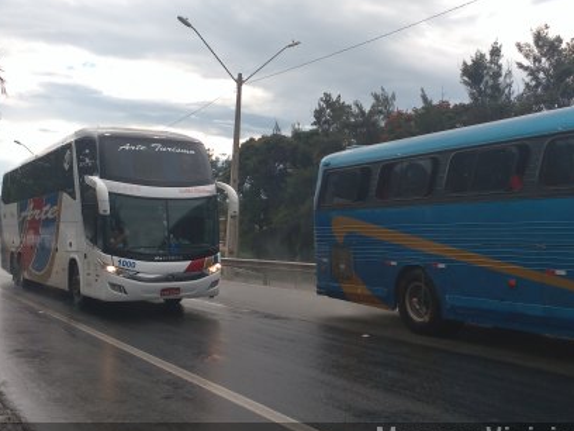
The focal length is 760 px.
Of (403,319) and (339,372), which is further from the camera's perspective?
(403,319)

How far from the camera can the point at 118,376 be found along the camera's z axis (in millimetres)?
8722

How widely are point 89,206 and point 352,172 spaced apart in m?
5.11

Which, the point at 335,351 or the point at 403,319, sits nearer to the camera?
the point at 335,351

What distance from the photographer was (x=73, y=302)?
16.2 meters

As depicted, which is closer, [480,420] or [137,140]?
[480,420]

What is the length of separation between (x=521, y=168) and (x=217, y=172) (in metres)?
47.7

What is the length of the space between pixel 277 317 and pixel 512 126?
20.2ft

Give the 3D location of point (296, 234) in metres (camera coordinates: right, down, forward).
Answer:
(0.49, 1.01, 40.64)

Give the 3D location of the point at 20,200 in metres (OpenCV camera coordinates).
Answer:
(-7.67, -0.43, 21.96)

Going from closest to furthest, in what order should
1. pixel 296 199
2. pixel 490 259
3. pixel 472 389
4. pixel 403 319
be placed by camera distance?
pixel 472 389 < pixel 490 259 < pixel 403 319 < pixel 296 199

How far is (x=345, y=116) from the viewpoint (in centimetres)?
4581

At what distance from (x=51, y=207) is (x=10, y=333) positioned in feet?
19.1

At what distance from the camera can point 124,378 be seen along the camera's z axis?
340 inches

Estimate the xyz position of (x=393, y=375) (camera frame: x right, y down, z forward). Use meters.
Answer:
(1.20, 1.81, 8.60)

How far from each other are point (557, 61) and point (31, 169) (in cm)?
2546

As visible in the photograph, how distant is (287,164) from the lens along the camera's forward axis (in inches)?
1813

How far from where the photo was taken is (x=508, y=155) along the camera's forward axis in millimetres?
10071

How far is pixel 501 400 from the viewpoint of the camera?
24.0 ft

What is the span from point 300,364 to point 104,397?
103 inches

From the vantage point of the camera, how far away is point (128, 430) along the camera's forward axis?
6.45 meters

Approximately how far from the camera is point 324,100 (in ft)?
160

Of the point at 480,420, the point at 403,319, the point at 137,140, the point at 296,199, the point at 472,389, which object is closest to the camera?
the point at 480,420
